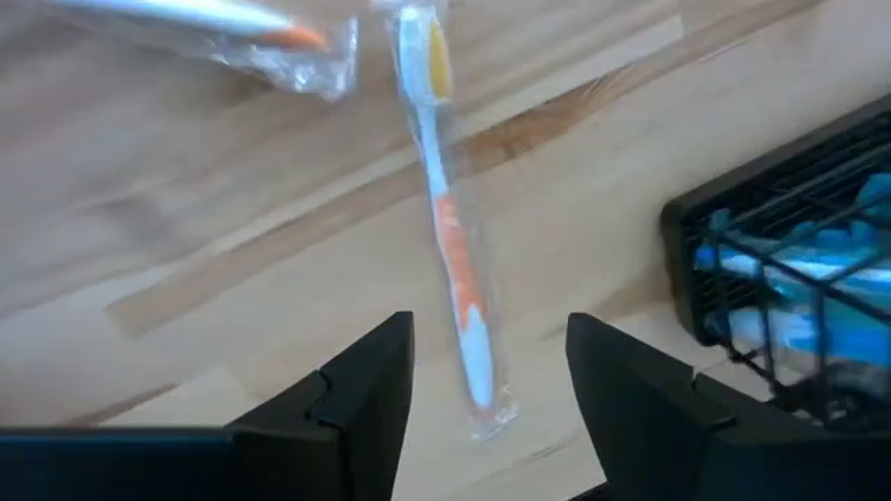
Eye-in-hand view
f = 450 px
Are my finger tips less than 50 mm off from the wrapped toothbrush at (448, 237)? no
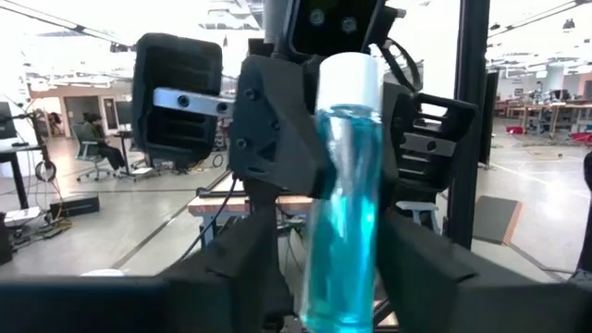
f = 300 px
Are my finger tips less than 40 mm off from the bottle at (344, 193)? yes
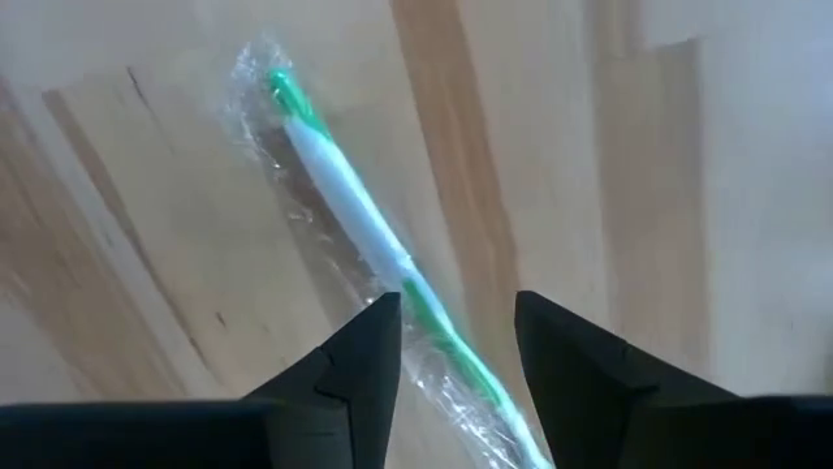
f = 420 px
Are my finger tips less than 20 mm off from the wrapped green toothbrush at (378, 254)? no
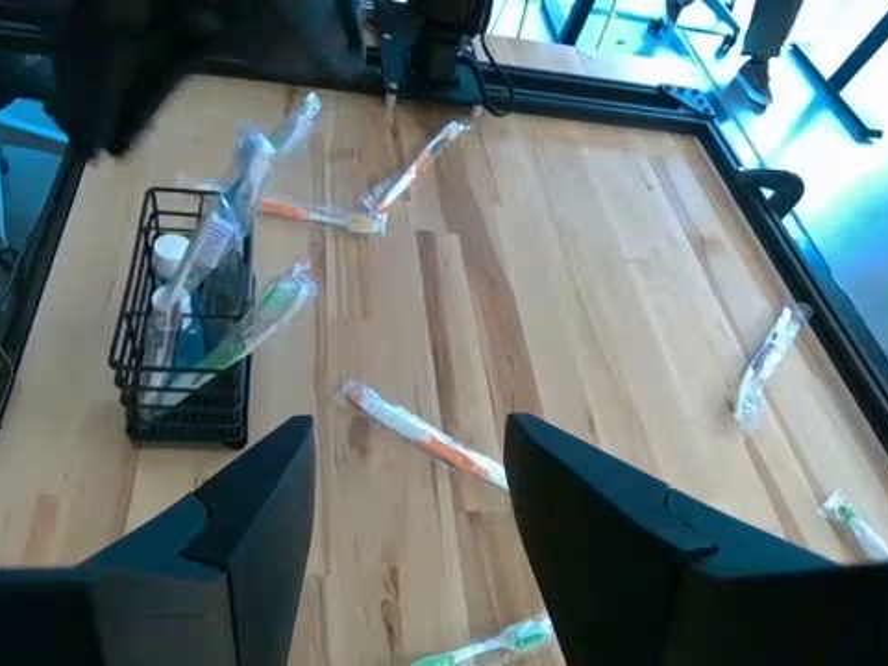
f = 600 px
Are my finger tips less than 120 mm off from the toothbrushing station at (189, 324)? no
